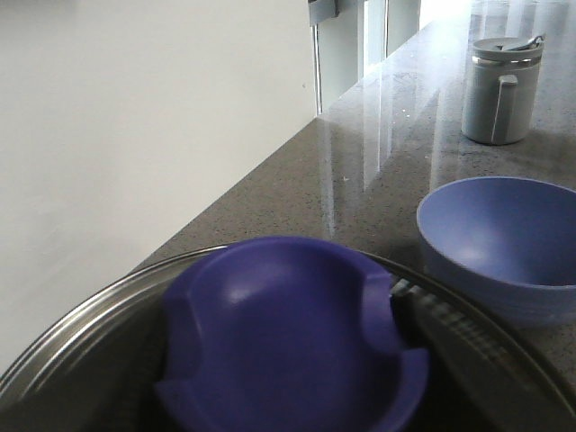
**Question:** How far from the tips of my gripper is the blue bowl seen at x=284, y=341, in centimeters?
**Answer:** roughly 0.7 cm

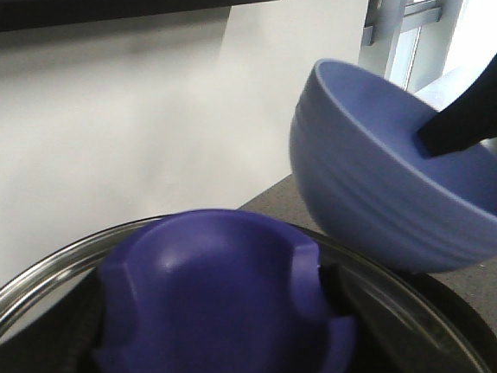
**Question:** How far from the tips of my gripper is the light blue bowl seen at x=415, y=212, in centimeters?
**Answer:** roughly 12.0 cm

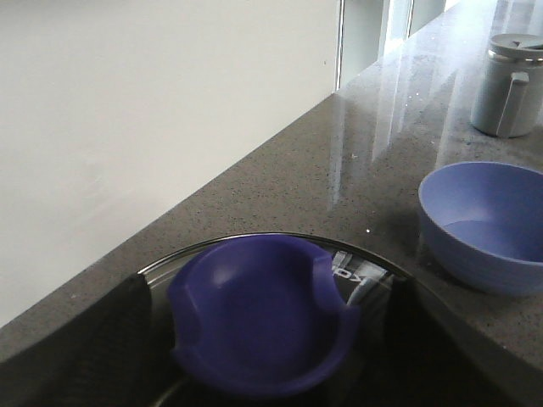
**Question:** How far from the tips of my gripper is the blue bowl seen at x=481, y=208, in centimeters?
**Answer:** roughly 38.8 cm

